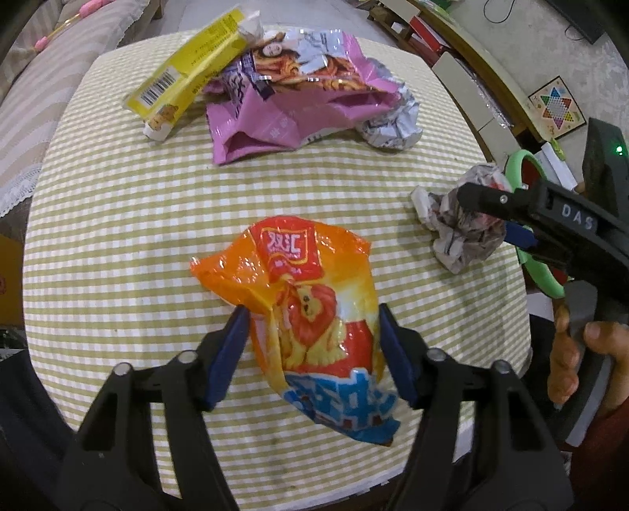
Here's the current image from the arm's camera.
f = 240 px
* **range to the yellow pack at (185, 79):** 12.6 centimetres
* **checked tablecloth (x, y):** (118, 236)
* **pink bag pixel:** (283, 118)
